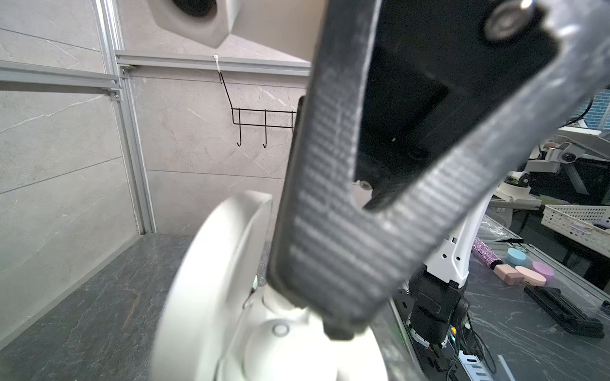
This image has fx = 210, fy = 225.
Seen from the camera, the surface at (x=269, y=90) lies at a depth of 23.3 in.
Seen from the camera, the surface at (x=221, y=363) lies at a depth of 2.5 in.
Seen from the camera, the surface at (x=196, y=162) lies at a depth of 26.1 in.
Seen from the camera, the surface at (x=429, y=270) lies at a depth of 14.1 in.
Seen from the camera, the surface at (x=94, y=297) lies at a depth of 18.0 in.
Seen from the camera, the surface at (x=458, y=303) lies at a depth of 13.9 in.
